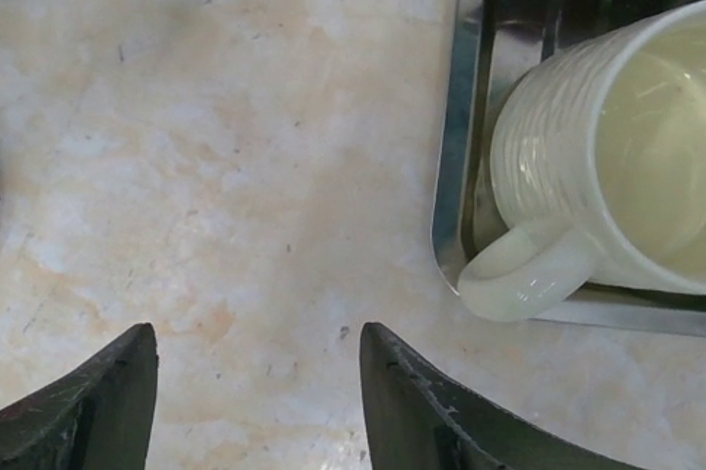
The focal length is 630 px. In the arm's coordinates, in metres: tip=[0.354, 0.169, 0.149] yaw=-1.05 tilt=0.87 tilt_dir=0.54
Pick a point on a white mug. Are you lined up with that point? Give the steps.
White mug: pixel (693, 156)
Spot straight below the gripper: (272, 295)
Error right in the picture ≈ 0.177 m
Error up in the picture ≈ 0.059 m
Picture right, in the arm's axes = (cos(yaw), sin(yaw)) = (cos(-1.05), sin(-1.05)) = (0.498, -0.867)
Picture up, in the arm's axes = (-sin(yaw), cos(yaw)) = (0.867, 0.498)
Move = error right * picture right + error up * picture up = 0.177 * (0.498, -0.867) + 0.059 * (0.867, 0.498) = (0.139, -0.124) m
New position = tip + move = (0.354, 0.169) + (0.139, -0.124) = (0.493, 0.045) m
Distance to move = sqrt(0.139^2 + (-0.124)^2) = 0.186 m
Lined up (within 0.02 m)? 0.186 >= 0.02, so no
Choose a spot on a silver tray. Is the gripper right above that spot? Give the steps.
Silver tray: pixel (530, 13)
Spot straight below the gripper: (272, 295)
Error right in the picture ≈ 0.111 m
Error up in the picture ≈ 0.122 m
Picture right, in the arm's axes = (cos(yaw), sin(yaw)) = (cos(-1.05), sin(-1.05)) = (0.498, -0.867)
Picture up, in the arm's axes = (-sin(yaw), cos(yaw)) = (0.867, 0.498)
Move = error right * picture right + error up * picture up = 0.111 * (0.498, -0.867) + 0.122 * (0.867, 0.498) = (0.161, -0.035) m
New position = tip + move = (0.354, 0.169) + (0.161, -0.035) = (0.515, 0.134) m
Distance to move = sqrt(0.161^2 + (-0.035)^2) = 0.165 m
Lined up (within 0.02 m)? 0.165 >= 0.02, so no
